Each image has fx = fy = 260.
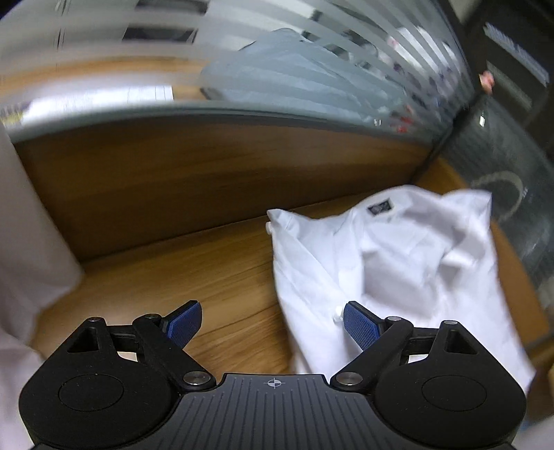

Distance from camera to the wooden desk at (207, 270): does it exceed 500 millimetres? no
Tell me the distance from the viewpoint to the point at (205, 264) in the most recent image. 226 millimetres
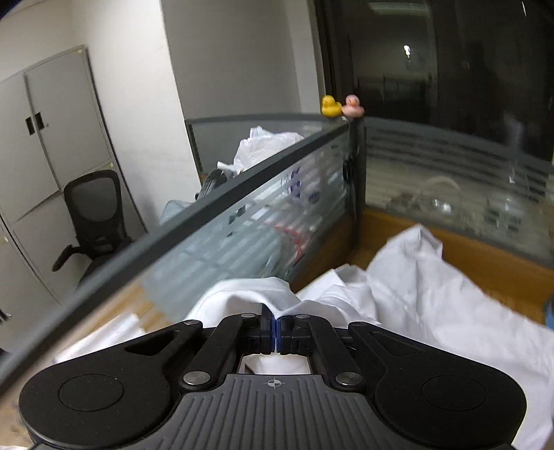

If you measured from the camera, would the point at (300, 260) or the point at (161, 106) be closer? the point at (300, 260)
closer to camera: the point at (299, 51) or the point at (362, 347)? the point at (362, 347)
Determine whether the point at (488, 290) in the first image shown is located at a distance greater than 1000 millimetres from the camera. no
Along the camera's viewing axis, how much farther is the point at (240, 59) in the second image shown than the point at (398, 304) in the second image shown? 576 millimetres
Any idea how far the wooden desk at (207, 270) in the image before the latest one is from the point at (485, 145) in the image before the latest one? 654 millimetres
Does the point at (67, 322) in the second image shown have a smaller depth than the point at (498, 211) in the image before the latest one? yes
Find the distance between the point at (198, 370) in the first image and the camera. 64 millimetres
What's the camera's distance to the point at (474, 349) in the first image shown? 65 millimetres
